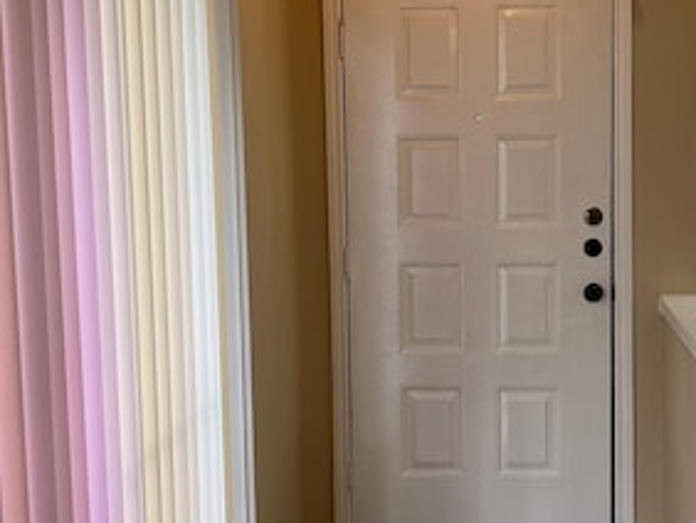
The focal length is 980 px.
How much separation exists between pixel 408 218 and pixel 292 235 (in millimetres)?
418

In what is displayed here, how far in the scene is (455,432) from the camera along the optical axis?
141 inches

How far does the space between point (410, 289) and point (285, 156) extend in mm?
663

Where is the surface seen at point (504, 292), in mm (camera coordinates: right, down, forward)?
(568, 110, 3501)

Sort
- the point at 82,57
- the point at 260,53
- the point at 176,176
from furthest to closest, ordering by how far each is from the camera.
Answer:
1. the point at 260,53
2. the point at 176,176
3. the point at 82,57

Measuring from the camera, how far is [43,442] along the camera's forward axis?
153cm

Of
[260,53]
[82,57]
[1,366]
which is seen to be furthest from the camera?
[260,53]

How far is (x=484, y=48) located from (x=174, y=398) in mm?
1842

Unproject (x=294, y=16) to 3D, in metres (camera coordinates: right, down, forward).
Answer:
(-0.18, -0.87, 3.48)

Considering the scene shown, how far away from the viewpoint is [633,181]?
333 centimetres

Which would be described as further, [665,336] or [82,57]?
[665,336]

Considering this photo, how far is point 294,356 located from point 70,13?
6.59 feet

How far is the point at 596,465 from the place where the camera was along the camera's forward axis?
3499 millimetres

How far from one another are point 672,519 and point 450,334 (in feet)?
3.28

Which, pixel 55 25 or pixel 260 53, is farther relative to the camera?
pixel 260 53

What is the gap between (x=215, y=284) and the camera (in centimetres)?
246

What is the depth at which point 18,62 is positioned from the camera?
1.45m

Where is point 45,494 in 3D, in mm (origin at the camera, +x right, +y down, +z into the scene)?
(-440, 344, 1538)

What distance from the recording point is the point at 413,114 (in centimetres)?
348

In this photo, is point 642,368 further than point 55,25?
Yes

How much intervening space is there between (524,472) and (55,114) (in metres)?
2.48

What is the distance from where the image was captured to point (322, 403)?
3630mm

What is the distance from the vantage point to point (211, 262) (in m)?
2.42
